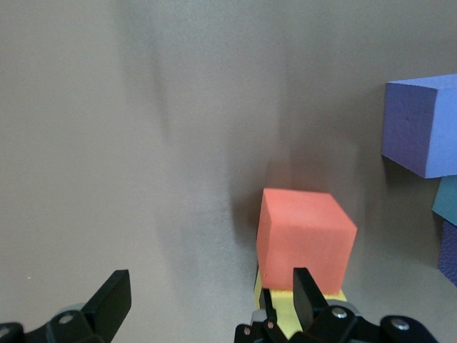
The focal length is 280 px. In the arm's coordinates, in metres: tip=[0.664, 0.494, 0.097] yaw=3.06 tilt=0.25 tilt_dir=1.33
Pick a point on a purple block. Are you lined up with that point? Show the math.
Purple block: pixel (445, 267)
Going straight down, the gripper lands at: (221, 200)
Gap right in the picture: about 0.220 m
Gap up in the picture: about -0.072 m
Picture right, in the arm's axes = (cos(yaw), sin(yaw)) = (cos(3.06), sin(3.06)) = (-0.997, 0.082)
Picture up, in the arm's axes = (-sin(yaw), cos(yaw)) = (-0.082, -0.997)
Move = gap right * picture right + gap up * picture up = 0.220 * (-0.997, 0.082) + (-0.072) * (-0.082, -0.997) = (-0.213, 0.090) m
Target = tip + move = (0.664, 0.494) + (-0.213, 0.090) = (0.451, 0.584) m
Distance to move = sqrt((-0.213)^2 + 0.090^2) = 0.231 m
Lined up (within 0.02 m)? 0.231 >= 0.02, so no
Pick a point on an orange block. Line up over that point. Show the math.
Orange block: pixel (307, 231)
Going straight down, the gripper lands at: (221, 200)
Gap right in the picture: about 0.060 m
Gap up in the picture: about 0.012 m (as if seen from straight overhead; perspective puts the point's pixel below the landing spot)
Picture right, in the arm's axes = (cos(yaw), sin(yaw)) = (cos(3.06), sin(3.06)) = (-0.997, 0.082)
Picture up, in the arm's axes = (-sin(yaw), cos(yaw)) = (-0.082, -0.997)
Move = gap right * picture right + gap up * picture up = 0.060 * (-0.997, 0.082) + 0.012 * (-0.082, -0.997) = (-0.061, -0.007) m
Target = tip + move = (0.664, 0.494) + (-0.061, -0.007) = (0.603, 0.487) m
Distance to move = sqrt((-0.061)^2 + (-0.007)^2) = 0.061 m
Lined up already (within 0.02 m)? 0.061 >= 0.02, so no
